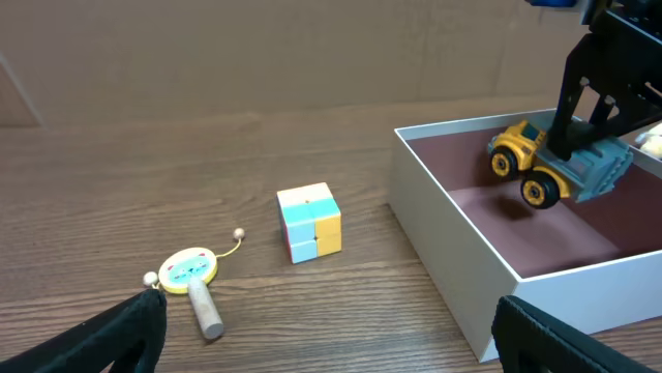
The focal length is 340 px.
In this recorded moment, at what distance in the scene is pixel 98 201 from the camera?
0.397m

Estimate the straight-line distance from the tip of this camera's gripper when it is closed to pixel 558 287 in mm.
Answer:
162

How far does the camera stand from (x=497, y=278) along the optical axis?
7.94 inches

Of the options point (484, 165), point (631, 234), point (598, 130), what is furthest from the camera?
point (484, 165)

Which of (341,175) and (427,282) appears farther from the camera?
(341,175)

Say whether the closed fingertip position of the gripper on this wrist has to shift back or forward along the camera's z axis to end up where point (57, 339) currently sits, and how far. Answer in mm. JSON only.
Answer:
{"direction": "back", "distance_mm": 31}

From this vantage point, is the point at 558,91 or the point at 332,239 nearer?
the point at 332,239

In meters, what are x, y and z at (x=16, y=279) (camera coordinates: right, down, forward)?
(-0.292, 0.085, 0.306)

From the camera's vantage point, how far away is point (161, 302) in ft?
0.307

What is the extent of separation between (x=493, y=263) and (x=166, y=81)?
554 mm

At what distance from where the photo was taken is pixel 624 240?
1.020ft

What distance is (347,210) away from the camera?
14.64 inches

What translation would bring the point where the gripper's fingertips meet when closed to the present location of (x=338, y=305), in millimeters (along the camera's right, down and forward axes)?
(5, 63, 180)

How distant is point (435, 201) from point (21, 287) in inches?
14.58

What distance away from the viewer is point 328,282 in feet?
0.964

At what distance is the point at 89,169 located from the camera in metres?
0.456

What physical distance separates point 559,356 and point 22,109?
0.760 meters

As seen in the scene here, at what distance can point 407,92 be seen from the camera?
23.72 inches

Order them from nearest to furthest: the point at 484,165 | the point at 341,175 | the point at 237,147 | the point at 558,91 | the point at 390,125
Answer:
the point at 484,165
the point at 341,175
the point at 237,147
the point at 390,125
the point at 558,91

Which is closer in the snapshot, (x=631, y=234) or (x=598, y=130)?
(x=598, y=130)

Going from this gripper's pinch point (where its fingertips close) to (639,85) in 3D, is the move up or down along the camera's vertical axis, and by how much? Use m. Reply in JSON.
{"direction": "up", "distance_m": 0.097}

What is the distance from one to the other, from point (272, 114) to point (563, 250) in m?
0.460

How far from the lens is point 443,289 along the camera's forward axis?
27.5cm

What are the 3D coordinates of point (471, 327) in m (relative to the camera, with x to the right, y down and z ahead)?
(0.099, 0.101, 0.240)

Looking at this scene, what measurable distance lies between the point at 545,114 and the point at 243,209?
338 millimetres

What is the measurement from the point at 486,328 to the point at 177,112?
564 millimetres

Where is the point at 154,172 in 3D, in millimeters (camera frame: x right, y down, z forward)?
(-239, -19, 446)
